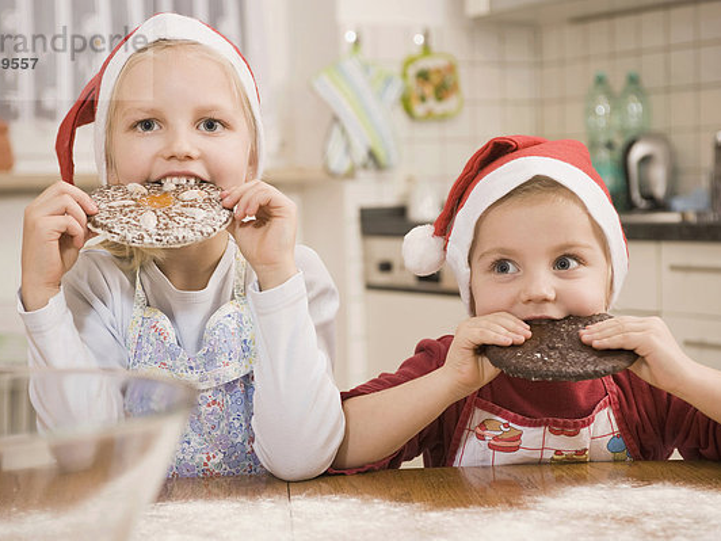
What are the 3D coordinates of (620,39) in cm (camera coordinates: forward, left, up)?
(327, -92, 81)

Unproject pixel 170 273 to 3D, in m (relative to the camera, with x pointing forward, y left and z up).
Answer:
(1.11, 0.23, 0.00)

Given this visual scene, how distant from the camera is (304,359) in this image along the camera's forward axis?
961 millimetres

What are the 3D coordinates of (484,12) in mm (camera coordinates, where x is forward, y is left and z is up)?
(3231, -432, 897)

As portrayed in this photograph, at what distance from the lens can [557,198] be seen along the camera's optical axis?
3.36ft

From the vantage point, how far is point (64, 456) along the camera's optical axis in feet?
1.48

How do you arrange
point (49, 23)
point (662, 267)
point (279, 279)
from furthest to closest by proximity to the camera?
point (49, 23) → point (662, 267) → point (279, 279)

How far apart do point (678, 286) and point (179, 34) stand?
1.69 meters

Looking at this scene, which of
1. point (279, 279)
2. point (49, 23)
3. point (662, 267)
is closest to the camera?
point (279, 279)

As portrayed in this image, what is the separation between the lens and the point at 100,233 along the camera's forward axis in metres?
0.96

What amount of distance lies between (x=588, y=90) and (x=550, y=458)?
8.38ft

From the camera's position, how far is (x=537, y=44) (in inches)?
140

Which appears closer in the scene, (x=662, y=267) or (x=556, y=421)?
(x=556, y=421)

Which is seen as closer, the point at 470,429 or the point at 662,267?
the point at 470,429

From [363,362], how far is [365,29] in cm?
115

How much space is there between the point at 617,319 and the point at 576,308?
6cm

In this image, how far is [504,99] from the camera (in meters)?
3.48

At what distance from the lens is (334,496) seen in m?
0.84

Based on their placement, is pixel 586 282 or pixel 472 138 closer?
pixel 586 282

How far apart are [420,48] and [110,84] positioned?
2.30 m

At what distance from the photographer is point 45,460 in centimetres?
45

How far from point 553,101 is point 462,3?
52 cm

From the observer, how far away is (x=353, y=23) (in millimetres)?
3168
